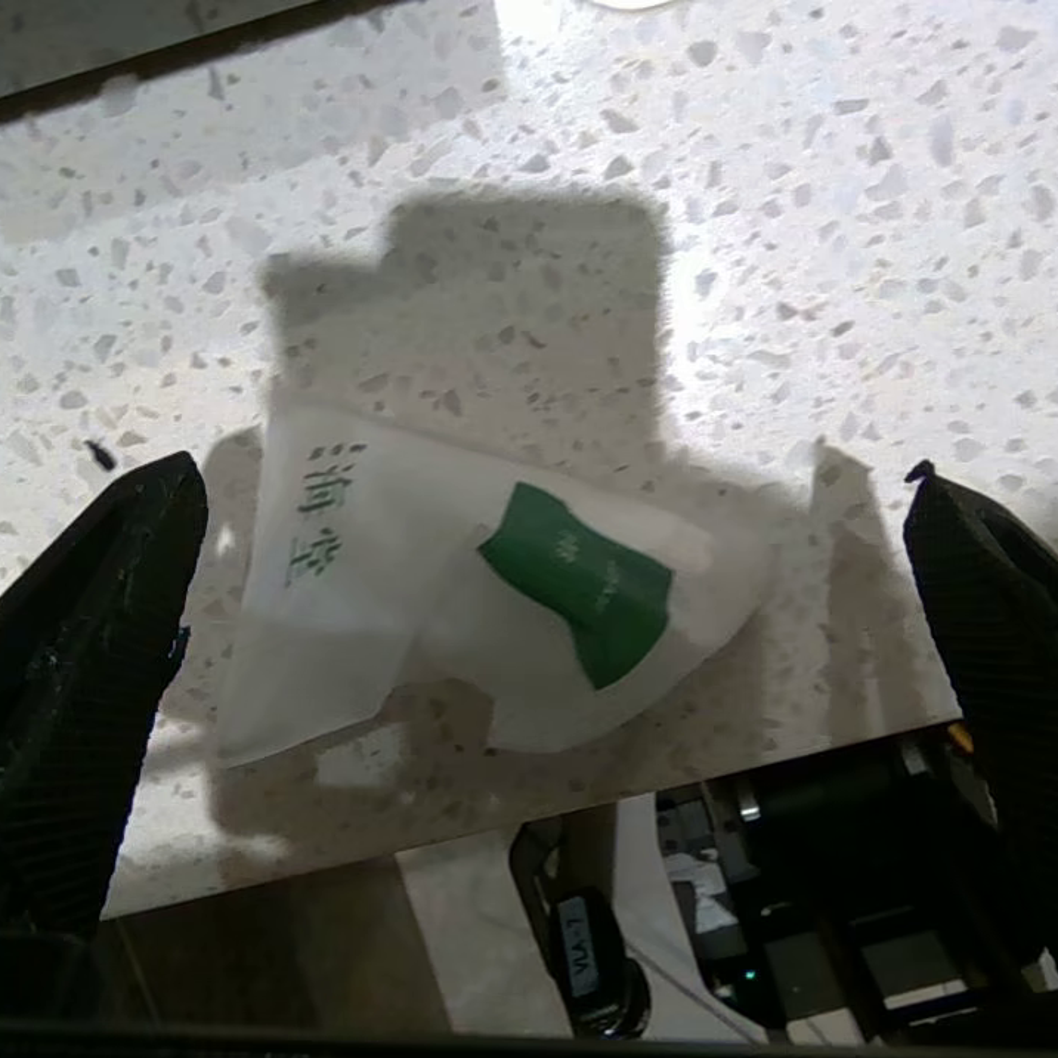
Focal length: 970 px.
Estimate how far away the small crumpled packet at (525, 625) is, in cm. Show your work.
Real size ≈ 6.7 cm
Edge pixels: (248, 578), (709, 657)
Size in pixels = √((709 − 248)² + (657 − 578)²) = 468 px
Distance = focal length × real size ÷ size in pixels = 970 × 6.7 ÷ 468 = 13.9 cm
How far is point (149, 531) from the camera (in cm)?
10.9
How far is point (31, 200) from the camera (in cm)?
16.3
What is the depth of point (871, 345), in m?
0.158
